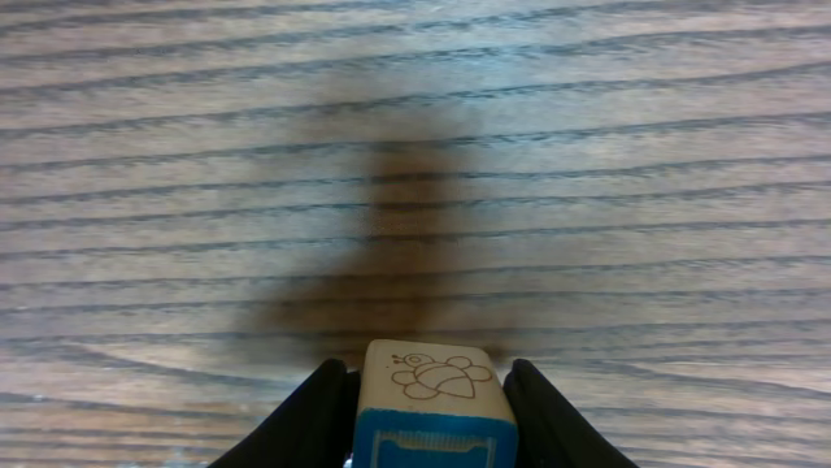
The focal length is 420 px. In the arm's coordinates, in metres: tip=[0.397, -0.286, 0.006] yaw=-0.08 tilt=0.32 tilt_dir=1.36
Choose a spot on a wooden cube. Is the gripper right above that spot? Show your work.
Wooden cube: at (436, 423)
Where the gripper would land: (412, 384)
Error right in the picture ~ 0.004 m
Error up in the picture ~ 0.004 m
Picture right, in the arm's axes = (cos(yaw), sin(yaw)) = (cos(-0.08), sin(-0.08)) = (0.997, -0.080)
Picture up, in the arm's axes = (-sin(yaw), cos(yaw)) = (0.080, 0.997)
Move = error right * picture right + error up * picture up = 0.004 * (0.997, -0.080) + 0.004 * (0.080, 0.997) = (0.004, 0.004) m
Goal = tip + move = (0.397, -0.286) + (0.004, 0.004) = (0.401, -0.282) m
Distance to move = sqrt(0.004**2 + 0.004**2) = 0.006 m
Lined up (within 0.02 m)? 0.006 < 0.02, so yes
